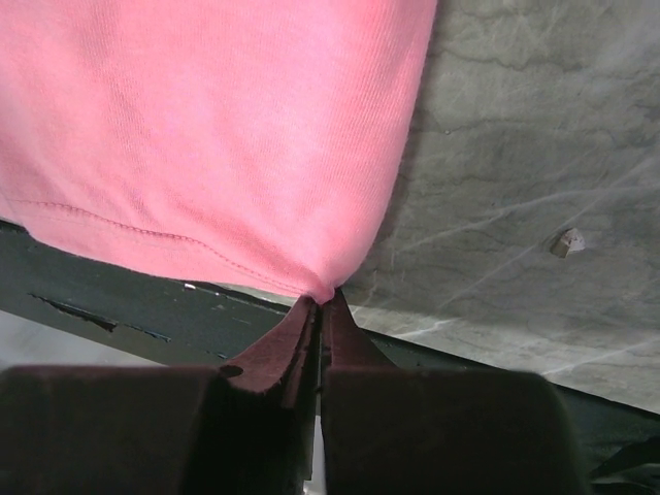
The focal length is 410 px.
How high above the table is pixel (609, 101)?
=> Its height is 0.000 m.
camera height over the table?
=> The camera is at 0.078 m.
